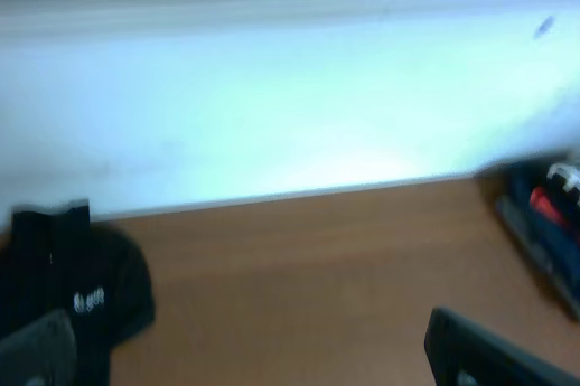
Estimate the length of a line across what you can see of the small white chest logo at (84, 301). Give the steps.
Physical span ~ 4.7 cm
Opposite edges: (74, 305), (103, 296)
Span in the image = sqrt((103 - 74)**2 + (305 - 296)**2) = 30 px
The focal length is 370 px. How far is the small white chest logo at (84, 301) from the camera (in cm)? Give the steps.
Depth = focal length * physical span / span in the image = 370 * 4.7 / 30 = 58.0 cm
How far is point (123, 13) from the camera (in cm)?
39.7
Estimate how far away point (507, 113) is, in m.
0.633
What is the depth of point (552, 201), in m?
0.649
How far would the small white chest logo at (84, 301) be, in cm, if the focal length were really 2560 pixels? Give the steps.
Depth = focal length * physical span / span in the image = 2560 * 4.7 / 30 = 401.1 cm
